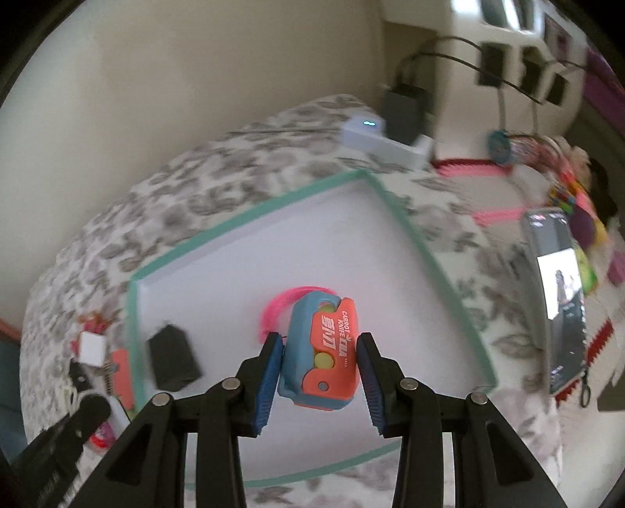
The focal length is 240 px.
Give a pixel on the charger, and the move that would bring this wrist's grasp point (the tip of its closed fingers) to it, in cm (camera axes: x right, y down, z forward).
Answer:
[172,358], offset (-12.1, 3.2, 3.6)

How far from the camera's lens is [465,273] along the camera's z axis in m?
0.18

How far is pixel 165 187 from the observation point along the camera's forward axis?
33.0cm

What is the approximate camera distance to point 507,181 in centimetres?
23.6

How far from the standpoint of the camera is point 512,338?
15.0 cm

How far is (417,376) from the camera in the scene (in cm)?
15.6

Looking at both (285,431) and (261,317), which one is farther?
(261,317)

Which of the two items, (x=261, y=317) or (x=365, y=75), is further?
(x=365, y=75)

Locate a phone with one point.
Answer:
[558, 297]

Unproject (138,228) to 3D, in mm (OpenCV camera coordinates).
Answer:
(-261, -69, 278)

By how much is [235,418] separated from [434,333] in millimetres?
156

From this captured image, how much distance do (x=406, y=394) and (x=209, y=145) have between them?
455mm

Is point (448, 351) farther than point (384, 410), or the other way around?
point (448, 351)

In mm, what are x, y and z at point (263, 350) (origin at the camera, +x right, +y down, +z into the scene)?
(-24, 33, 101)

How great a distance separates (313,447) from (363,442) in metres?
0.04

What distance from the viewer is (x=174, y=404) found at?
0.07 m

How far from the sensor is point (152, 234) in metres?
0.28

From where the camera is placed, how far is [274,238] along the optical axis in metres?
0.23

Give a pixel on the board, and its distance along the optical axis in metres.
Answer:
[351,250], 0.211 metres

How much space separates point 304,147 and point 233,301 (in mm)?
225
